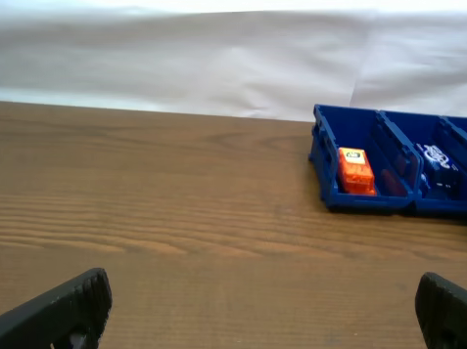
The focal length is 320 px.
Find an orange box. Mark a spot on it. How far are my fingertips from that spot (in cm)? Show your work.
Where the fingertips would meet: at (257, 291), depth ≈ 9.6 cm
Orange box: at (355, 169), depth ≈ 39.7 cm
Forward = object depth - fingertip depth = 39.7 - 9.6 = 30.1 cm
Right of the fingertips ≈ 12.4 cm
Down from the fingertips ≈ -4.1 cm
Straight-line distance = sqrt(forward^2 + right^2 + down^2) = sqrt(30.1^2 + 12.4^2 + (-4.1)^2) = 32.8 cm
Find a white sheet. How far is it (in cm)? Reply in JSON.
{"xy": [225, 56], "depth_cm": 56.2}
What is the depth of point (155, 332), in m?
0.248
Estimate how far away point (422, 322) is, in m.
0.089
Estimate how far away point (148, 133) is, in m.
0.535
